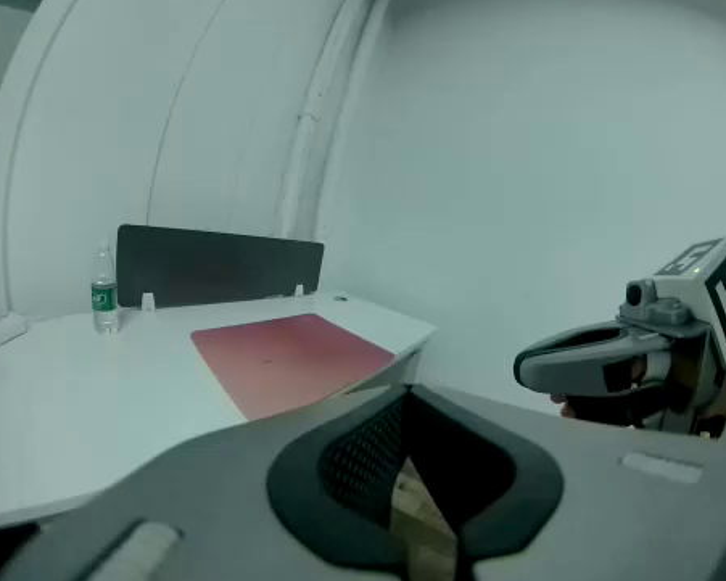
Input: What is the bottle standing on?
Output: It is standing on a white desk or table.
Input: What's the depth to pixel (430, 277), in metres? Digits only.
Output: 1.057
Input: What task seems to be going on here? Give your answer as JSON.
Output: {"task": "unclear", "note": "a gripper is near a desk, but no particular action can be made out"}
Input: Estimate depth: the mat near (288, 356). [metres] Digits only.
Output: 0.614
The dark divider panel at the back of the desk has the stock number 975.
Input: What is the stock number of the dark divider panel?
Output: It is 975.
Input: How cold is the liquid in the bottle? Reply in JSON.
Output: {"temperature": null, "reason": "can't tell from a photo"}
